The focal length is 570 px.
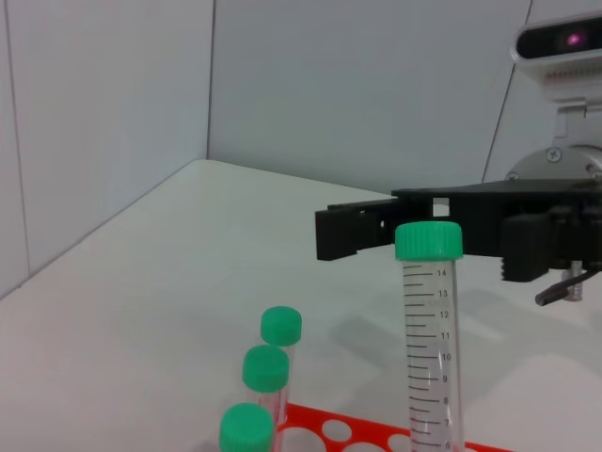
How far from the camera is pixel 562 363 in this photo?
0.487 metres

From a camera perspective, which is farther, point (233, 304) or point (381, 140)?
point (381, 140)

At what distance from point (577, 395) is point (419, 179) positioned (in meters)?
0.391

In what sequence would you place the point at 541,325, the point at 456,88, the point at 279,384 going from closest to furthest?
the point at 279,384, the point at 541,325, the point at 456,88

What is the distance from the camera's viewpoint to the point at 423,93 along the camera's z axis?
73.7cm

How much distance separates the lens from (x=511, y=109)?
28.51 inches

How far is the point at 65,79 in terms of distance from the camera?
1.598ft

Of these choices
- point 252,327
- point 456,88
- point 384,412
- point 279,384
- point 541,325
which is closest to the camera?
point 279,384

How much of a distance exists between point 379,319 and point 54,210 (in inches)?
11.96

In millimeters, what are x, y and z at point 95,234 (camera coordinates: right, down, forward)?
(-200, 5, 578)

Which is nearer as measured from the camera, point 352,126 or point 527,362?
point 527,362

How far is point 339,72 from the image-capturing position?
748 millimetres

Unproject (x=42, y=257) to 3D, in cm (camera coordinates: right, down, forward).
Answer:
(-22.3, 2.6, 51.2)

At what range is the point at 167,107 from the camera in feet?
2.237

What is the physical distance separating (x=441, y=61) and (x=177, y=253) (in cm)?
40.8

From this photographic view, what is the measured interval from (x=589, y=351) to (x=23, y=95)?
514 millimetres

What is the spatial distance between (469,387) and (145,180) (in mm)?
421

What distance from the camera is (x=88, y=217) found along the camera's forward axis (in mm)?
570

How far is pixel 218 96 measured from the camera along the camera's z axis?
2.608 ft

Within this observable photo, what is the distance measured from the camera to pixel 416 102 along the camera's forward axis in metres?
0.743

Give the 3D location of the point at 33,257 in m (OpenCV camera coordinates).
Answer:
(-0.225, 0.025, 0.498)

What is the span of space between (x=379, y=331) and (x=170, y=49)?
0.399 m
